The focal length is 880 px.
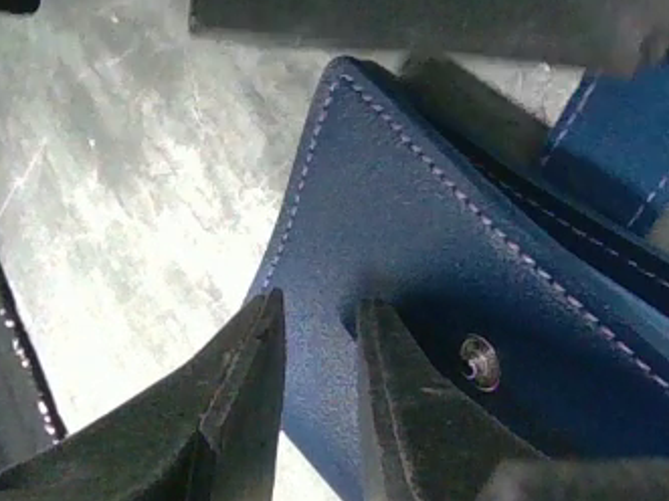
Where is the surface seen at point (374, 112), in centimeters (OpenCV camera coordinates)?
(0.7, -2.3, 14.5)

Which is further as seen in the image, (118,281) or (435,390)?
(118,281)

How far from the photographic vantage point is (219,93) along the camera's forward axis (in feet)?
0.644

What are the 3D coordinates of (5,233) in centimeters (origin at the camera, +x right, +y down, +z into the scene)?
(-10.8, -0.6, 29.1)

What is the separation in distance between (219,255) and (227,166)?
0.072ft

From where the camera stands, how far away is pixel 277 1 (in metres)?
0.133

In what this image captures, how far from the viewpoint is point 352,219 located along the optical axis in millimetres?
152

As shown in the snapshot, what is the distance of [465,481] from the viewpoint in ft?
0.244

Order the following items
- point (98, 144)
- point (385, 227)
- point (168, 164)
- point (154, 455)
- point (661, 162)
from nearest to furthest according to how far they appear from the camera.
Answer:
point (154, 455) → point (661, 162) → point (385, 227) → point (168, 164) → point (98, 144)

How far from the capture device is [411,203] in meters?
0.139

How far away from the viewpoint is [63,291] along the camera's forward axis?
26.8 cm

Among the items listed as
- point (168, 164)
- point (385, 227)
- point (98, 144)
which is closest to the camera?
point (385, 227)

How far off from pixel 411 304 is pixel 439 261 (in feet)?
0.035

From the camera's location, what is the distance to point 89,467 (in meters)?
0.077

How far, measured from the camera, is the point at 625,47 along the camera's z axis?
107mm

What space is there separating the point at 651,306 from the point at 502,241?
22mm

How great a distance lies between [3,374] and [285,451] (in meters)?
0.149

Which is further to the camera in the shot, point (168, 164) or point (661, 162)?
point (168, 164)

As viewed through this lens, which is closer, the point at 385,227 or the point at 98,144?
the point at 385,227

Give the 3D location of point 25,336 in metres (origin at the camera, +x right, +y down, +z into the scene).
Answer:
(-0.102, 0.028, 0.294)

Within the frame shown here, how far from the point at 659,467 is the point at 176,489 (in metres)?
0.047

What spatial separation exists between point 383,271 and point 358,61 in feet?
0.119

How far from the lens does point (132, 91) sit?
0.222 metres
